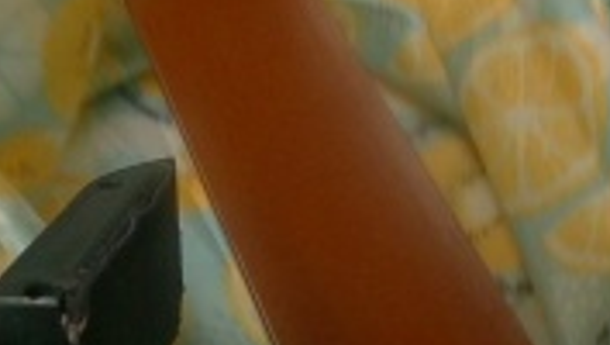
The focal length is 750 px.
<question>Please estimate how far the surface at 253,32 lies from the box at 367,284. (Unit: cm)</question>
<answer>7.5 cm.</answer>
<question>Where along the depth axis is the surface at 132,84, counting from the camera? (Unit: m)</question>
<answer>0.253 m.</answer>
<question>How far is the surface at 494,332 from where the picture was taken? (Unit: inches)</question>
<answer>6.0 in.</answer>
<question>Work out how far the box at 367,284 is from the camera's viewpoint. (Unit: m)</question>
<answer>0.159 m.</answer>
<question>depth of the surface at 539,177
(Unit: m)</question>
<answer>0.175 m.</answer>
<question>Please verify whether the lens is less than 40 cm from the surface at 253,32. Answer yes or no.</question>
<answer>Yes.</answer>
